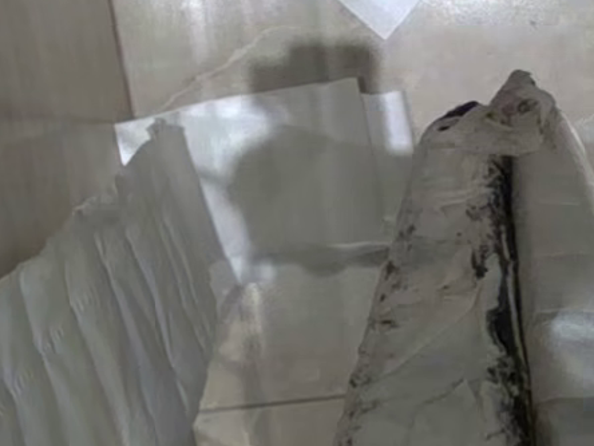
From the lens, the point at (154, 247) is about thirty-nine centimetres away.
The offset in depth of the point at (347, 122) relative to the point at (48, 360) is thirty-three centimetres.
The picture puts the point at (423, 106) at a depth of fifty-six centimetres.
